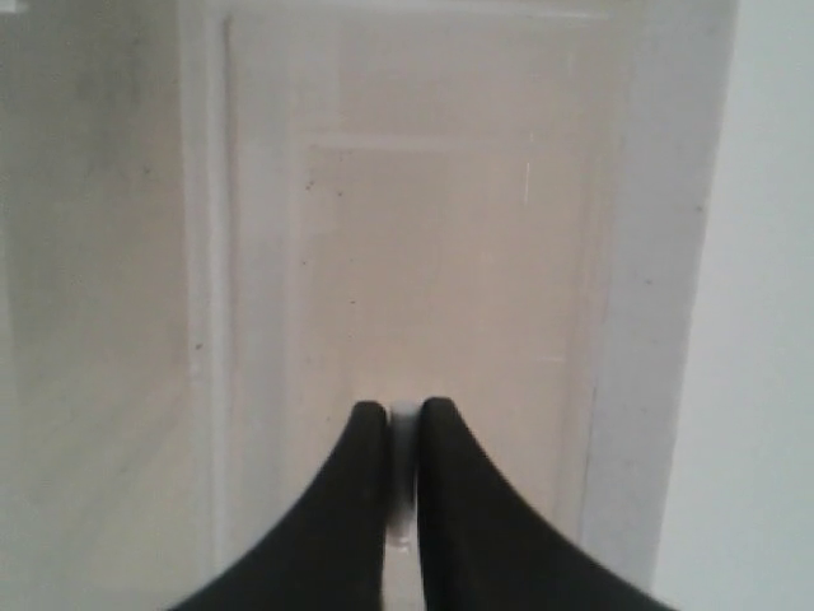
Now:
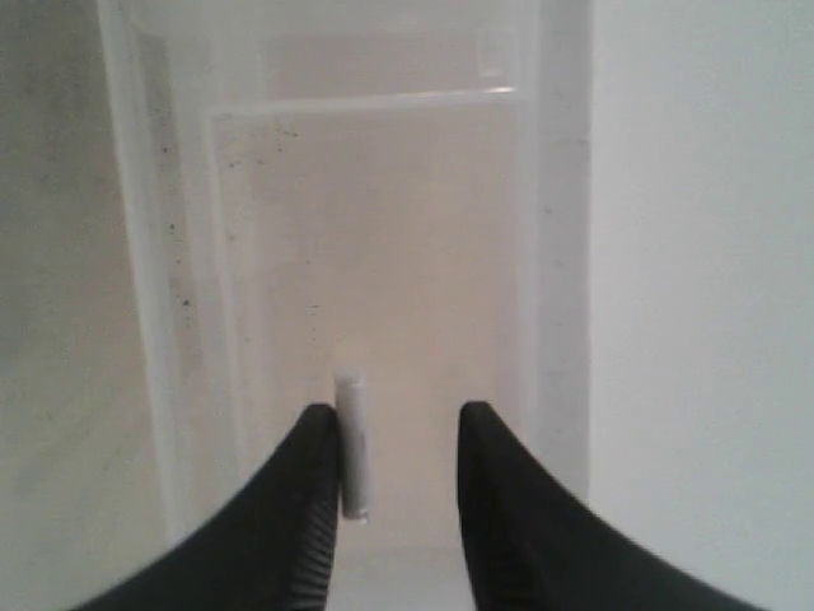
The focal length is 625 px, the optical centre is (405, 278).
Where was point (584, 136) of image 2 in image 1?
[703, 174]
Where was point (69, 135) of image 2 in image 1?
[119, 120]
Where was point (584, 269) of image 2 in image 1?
[683, 325]
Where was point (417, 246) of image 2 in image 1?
[492, 279]
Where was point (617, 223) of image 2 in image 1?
[729, 277]
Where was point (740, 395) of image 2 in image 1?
out of view
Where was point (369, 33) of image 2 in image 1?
[466, 33]
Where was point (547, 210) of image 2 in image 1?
[649, 255]
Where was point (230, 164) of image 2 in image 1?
[293, 168]
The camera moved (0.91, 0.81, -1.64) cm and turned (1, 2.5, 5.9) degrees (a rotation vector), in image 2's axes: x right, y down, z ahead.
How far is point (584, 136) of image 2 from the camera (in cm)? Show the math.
In image 1: (703, 174)
Lens distortion: small
Corrected for the turn = (703, 174) rotated by (-1, -2.5, -5.9) degrees = (658, 159)
Parallax in x = 658 - 584 = 74 px
Pixels from centre = 658 - 405 = 253 px
Depth = (focal length * move right - pixels from centre * move ahead) / parallax = (625 * 0.91 - 253 * (-1.64)) / 74 = (568.75 - (-414.92)) / 74 = 983.67 / 74 = 13.3 cm
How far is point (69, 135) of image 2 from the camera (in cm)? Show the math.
In image 1: (119, 120)
Lens distortion: small
Corrected for the turn = (119, 120) rotated by (-1, -2.5, -5.9) degrees = (72, 160)
Parallax in y = 160 - 135 = 25 px
Pixels from centre = 160 - 278 = -118 px
Depth = (focal length * move down - pixels from centre * move ahead) / parallax = (625 * 0.81 - (-118) * (-1.64)) / 25 = (506.25 - 193.52) / 25 = 312.73 / 25 = 12.5 cm
